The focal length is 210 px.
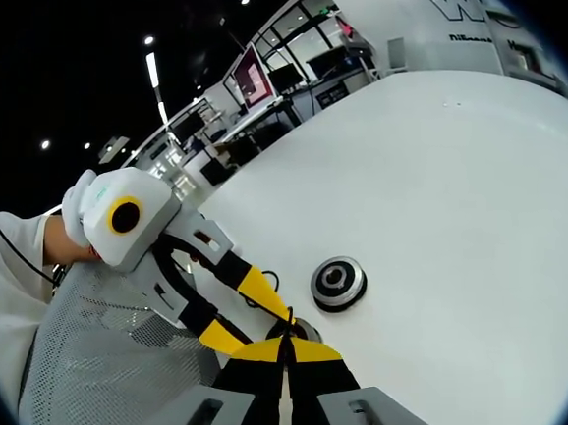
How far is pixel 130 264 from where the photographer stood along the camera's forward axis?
0.130m

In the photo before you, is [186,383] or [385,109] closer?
[186,383]

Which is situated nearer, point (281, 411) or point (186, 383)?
point (281, 411)

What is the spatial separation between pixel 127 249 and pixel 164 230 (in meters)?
0.037

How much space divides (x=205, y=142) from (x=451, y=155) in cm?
439.7

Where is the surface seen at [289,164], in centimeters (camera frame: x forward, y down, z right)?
(42.3, -10.0, 1.1)

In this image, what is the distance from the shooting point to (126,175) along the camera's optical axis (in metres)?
0.109

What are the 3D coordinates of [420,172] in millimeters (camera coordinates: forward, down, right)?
(204, -52, 159)

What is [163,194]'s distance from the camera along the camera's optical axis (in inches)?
5.44

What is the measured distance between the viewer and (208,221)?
159mm

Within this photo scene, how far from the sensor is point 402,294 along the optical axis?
0.401 feet

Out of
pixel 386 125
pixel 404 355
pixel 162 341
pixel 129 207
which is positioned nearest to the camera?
pixel 404 355

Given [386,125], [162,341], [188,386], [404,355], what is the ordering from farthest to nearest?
1. [386,125]
2. [162,341]
3. [188,386]
4. [404,355]

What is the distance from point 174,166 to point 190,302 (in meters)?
5.520

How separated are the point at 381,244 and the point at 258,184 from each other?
0.308 meters

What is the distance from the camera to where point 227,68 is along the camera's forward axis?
4242 millimetres

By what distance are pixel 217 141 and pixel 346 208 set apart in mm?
715

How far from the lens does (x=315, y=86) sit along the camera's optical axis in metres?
1.848

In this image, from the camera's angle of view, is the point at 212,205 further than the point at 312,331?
Yes

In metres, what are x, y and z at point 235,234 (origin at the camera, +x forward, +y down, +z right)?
(0.321, 0.033, -0.077)

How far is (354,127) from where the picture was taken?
409 mm

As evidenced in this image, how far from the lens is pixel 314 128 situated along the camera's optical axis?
546mm

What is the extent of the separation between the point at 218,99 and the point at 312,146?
548.7cm
